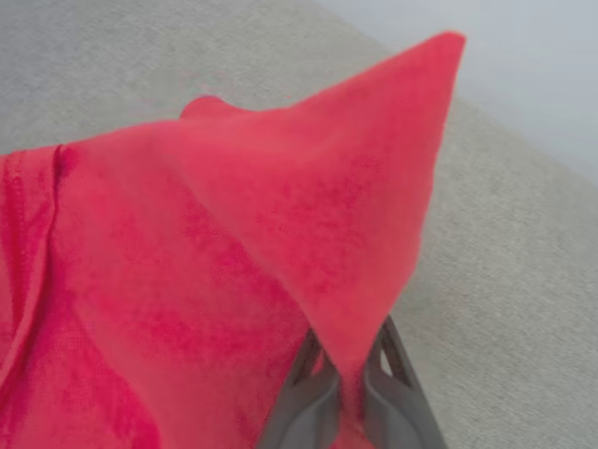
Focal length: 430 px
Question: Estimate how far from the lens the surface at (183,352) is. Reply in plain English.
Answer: 169 mm or so.

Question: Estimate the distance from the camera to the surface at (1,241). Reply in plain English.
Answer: It's 215 mm away.

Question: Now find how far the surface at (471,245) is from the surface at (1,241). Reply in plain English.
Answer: My estimate is 257 mm.

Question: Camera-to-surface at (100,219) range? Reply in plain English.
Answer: It's 202 mm away.

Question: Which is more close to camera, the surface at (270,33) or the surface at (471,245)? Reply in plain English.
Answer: Should be the surface at (471,245).

